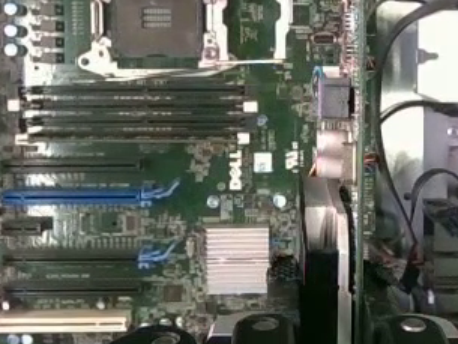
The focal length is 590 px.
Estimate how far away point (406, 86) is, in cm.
40.5
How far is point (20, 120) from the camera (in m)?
0.373
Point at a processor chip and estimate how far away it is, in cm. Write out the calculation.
Position in the image: (155, 14)
Opposite edges: (111, 18), (201, 18)
Size in pixels = 201 - 111 = 90 px
True size ≈ 5.8 cm
Distance = focal length × true size / size in pixels = 590 × 5.8 / 90 = 38.0 cm
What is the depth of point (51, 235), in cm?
38.8
